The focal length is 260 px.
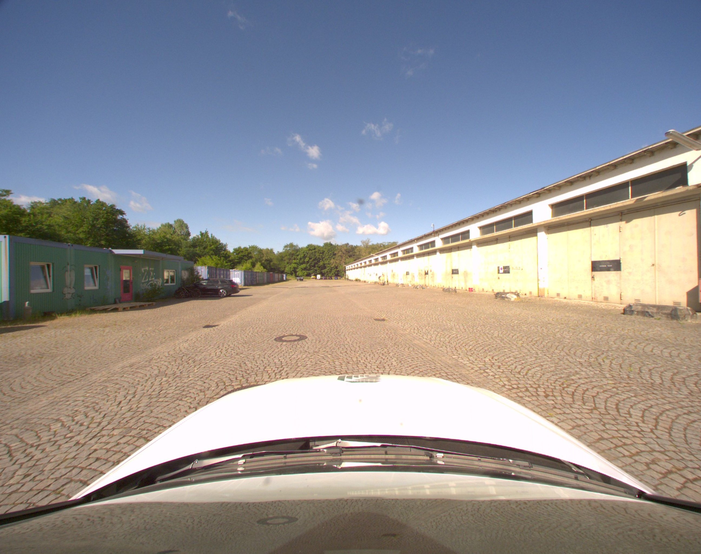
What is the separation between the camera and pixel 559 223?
13075mm

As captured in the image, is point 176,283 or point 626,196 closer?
point 626,196

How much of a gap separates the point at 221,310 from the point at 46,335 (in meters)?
5.95

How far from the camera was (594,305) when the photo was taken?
34.6 ft

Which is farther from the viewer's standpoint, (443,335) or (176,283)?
(176,283)

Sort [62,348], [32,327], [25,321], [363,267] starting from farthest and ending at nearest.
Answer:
[363,267] > [25,321] > [32,327] > [62,348]

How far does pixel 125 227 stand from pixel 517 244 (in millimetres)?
53996

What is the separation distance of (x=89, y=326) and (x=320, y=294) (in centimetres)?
1410

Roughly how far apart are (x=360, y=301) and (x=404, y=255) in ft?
66.5

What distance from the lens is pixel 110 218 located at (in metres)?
39.7

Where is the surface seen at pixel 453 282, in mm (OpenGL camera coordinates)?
(8707, -565, -23179)

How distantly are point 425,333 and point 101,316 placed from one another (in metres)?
12.9

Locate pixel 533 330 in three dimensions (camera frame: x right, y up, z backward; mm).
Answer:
(4582, -1392, -6754)

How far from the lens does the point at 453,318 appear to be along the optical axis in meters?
8.98

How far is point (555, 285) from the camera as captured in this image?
526 inches

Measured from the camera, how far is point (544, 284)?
1383 cm

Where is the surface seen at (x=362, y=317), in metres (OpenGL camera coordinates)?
(0.27, -1.54, -9.74)

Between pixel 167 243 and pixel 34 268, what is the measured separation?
56.6 meters

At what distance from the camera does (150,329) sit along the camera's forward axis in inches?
321

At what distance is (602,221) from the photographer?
36.4 feet

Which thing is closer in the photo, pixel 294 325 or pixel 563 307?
pixel 294 325

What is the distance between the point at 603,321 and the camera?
7.29m

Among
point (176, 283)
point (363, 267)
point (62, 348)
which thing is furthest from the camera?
point (363, 267)
